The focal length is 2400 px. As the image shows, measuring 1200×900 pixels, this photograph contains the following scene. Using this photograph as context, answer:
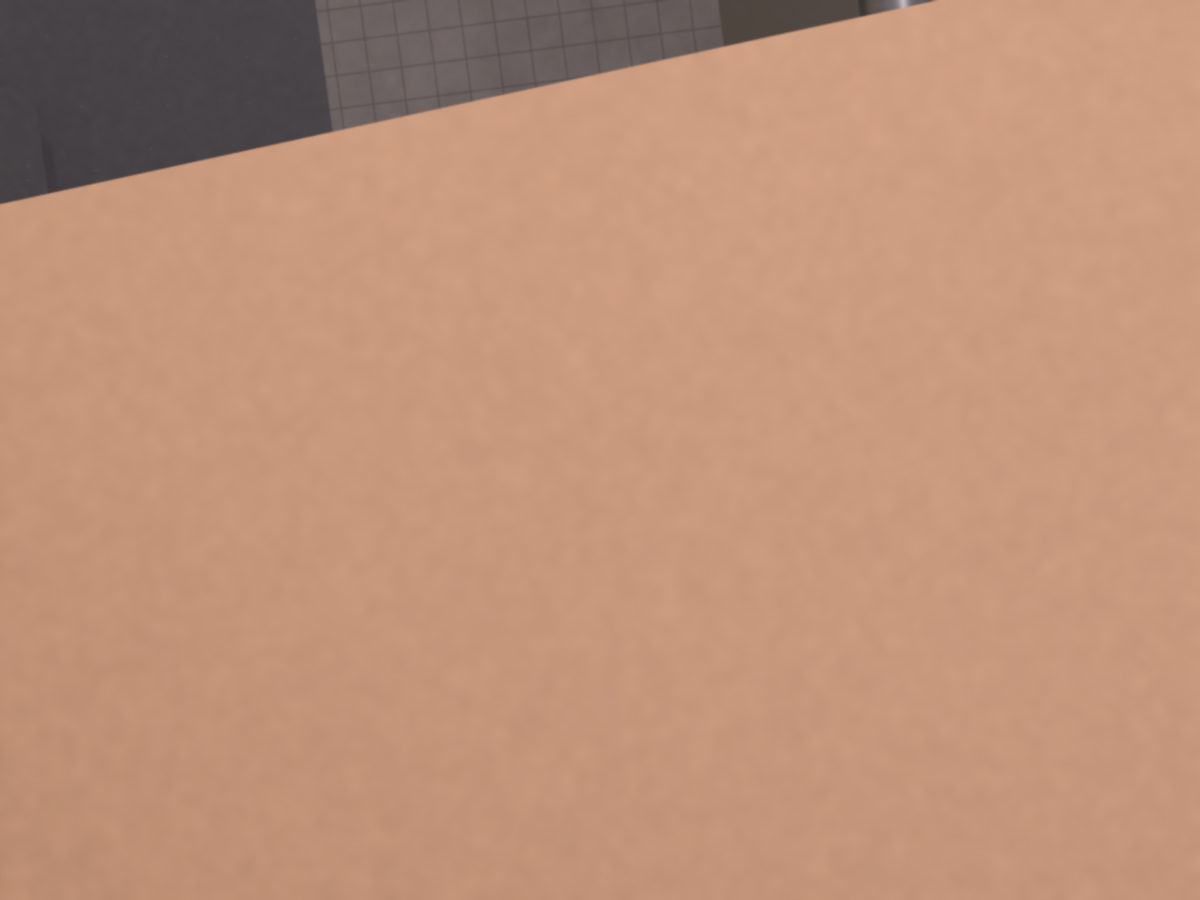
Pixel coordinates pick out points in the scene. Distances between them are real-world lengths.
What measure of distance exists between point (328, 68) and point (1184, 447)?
342.8cm

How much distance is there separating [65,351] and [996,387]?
0.369 meters

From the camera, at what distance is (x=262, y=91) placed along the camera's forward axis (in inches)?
63.62

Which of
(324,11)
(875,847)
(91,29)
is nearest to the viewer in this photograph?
(875,847)

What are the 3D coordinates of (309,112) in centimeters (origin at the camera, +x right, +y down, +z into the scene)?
(-20.0, -23.2, 165.0)

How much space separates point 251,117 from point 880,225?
1.090 m

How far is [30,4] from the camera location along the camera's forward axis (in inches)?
57.77

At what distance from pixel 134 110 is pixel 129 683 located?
79.1 centimetres

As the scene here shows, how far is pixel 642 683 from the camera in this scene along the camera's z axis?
0.645 metres

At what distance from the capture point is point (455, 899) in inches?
27.89

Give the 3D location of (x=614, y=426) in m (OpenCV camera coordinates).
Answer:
(0.004, -0.006, 0.640)

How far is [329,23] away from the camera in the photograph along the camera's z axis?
384.6cm

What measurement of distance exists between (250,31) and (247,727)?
93.1cm

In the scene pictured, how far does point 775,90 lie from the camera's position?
0.589m

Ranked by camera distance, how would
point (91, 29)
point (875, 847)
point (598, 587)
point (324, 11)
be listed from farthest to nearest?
point (324, 11), point (91, 29), point (598, 587), point (875, 847)

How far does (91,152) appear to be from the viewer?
1498 mm

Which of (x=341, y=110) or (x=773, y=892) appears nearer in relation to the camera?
(x=773, y=892)

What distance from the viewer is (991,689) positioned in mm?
569

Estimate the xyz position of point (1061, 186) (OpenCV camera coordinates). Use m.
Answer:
(0.104, -0.059, 0.538)

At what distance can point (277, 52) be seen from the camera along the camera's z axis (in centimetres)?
162.9

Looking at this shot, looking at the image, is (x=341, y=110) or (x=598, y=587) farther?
(x=341, y=110)

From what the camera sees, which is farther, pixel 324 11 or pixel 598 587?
pixel 324 11

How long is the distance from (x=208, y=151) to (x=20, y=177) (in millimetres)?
180
